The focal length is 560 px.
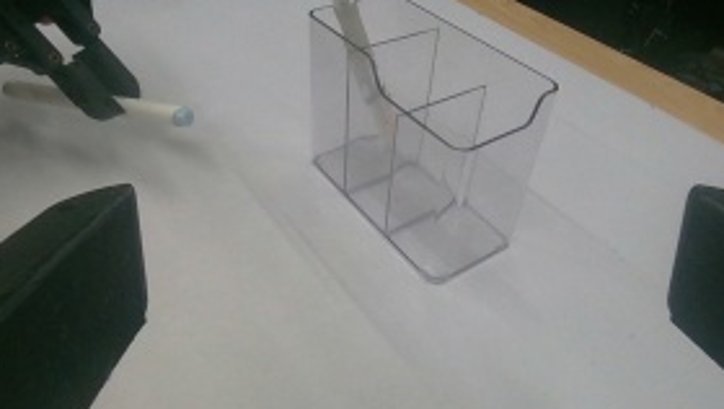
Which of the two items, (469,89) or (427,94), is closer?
(469,89)

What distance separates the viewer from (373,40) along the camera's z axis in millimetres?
332

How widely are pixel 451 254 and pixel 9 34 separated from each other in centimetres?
25.7

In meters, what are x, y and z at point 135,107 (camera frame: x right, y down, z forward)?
(-0.134, -0.058, 0.325)

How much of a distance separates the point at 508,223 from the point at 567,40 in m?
0.347

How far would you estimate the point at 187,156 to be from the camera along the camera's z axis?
360 mm

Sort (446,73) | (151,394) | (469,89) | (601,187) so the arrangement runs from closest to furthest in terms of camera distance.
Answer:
(151,394) < (469,89) < (446,73) < (601,187)

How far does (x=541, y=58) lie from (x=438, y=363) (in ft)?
1.099

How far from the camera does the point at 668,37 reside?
1873 mm

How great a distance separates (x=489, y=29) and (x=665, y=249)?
29.4cm

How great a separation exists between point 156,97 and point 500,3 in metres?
0.412

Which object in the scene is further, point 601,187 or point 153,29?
point 153,29

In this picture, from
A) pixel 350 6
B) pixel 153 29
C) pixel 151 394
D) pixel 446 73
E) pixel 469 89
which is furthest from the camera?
pixel 153 29

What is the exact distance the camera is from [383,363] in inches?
10.16

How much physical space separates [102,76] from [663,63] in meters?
2.025

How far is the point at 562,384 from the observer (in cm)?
25.6

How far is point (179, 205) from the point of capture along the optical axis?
0.326 m

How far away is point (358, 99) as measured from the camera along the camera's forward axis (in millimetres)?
286

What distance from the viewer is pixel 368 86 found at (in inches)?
10.76

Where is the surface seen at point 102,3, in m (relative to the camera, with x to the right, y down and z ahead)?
(-0.253, -0.195, 0.525)

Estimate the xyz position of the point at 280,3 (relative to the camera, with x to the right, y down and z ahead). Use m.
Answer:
(-0.083, -0.204, 0.556)

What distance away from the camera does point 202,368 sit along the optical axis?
0.819 feet

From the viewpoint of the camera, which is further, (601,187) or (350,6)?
(601,187)
